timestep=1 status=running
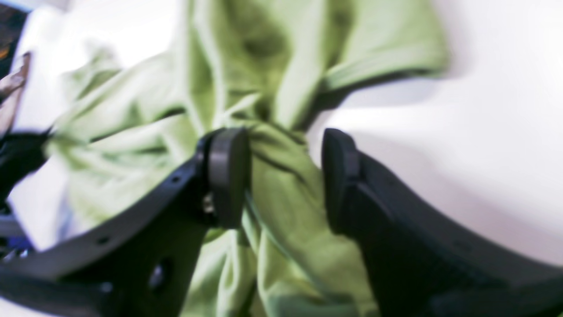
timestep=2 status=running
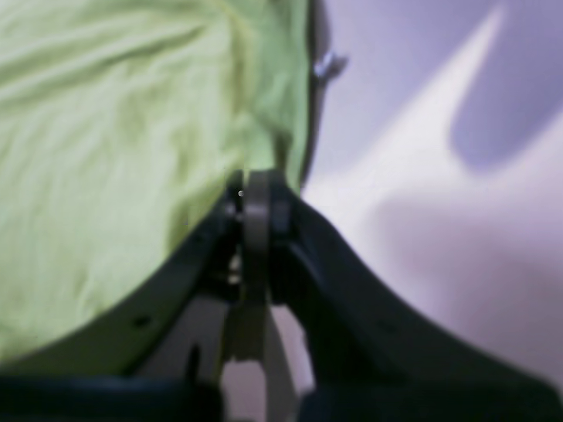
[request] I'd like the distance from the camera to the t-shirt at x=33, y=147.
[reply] 21.7 centimetres
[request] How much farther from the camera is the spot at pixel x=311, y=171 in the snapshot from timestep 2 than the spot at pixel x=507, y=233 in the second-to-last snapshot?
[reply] 8.8 centimetres
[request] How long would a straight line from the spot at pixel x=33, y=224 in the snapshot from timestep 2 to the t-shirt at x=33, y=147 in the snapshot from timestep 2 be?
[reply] 5.5 centimetres
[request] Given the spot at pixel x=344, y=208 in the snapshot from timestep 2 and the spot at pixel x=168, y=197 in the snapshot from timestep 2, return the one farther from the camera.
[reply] the spot at pixel x=168, y=197 in the snapshot from timestep 2
